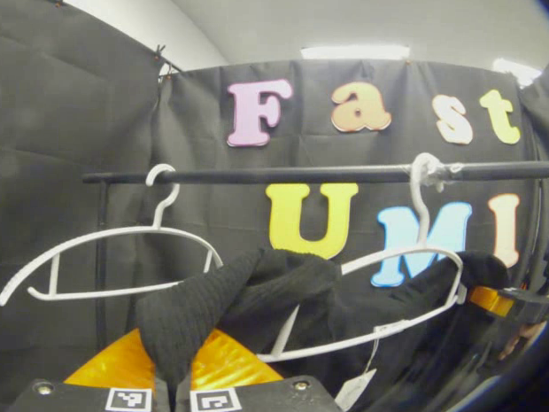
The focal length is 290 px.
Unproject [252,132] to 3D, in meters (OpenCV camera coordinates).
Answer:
(-0.085, -0.362, 1.204)

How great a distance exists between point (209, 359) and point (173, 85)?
1.546 m

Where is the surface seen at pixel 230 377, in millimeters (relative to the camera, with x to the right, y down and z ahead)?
(-8, 69, 83)

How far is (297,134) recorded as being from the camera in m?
1.164

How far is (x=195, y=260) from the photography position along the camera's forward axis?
1.045 m

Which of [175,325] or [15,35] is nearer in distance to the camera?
[175,325]

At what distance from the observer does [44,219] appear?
0.659 meters

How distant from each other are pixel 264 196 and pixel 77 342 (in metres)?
0.977

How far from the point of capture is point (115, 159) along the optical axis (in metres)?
1.007

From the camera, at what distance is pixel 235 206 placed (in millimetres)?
1105

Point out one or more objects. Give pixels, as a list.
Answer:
- tilted hanger (406,269)

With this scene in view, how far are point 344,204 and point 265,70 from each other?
818 millimetres

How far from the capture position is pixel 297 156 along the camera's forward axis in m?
1.145

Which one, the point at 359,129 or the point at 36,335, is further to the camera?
the point at 359,129

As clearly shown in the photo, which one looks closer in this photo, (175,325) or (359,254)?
(175,325)

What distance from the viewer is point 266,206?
108.8 centimetres

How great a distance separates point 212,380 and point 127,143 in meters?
1.238

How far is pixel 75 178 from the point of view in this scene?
79.2cm
